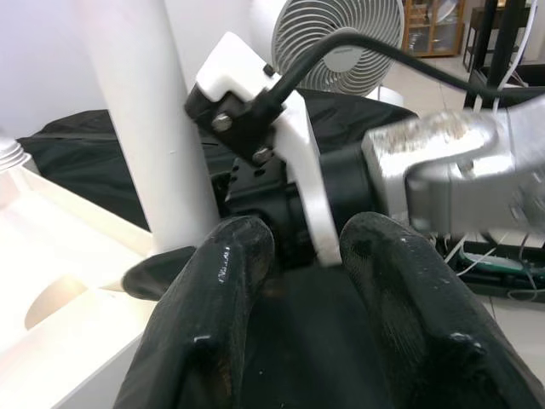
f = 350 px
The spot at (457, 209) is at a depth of 15.2 cm.
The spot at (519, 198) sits 14.6 cm from the camera.
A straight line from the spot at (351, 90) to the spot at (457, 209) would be 56.6 cm long.
